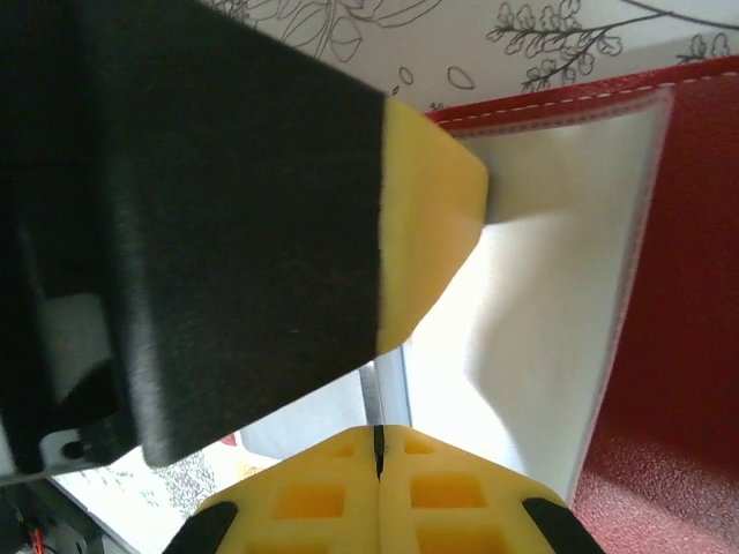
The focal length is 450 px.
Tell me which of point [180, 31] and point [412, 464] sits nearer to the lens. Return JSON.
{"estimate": "point [180, 31]"}

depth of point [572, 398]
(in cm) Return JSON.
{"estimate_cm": 10.3}

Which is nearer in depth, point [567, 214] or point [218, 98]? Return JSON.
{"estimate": "point [218, 98]"}

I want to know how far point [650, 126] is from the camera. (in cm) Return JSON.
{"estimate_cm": 8.1}

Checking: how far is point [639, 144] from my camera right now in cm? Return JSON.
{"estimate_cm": 8.3}

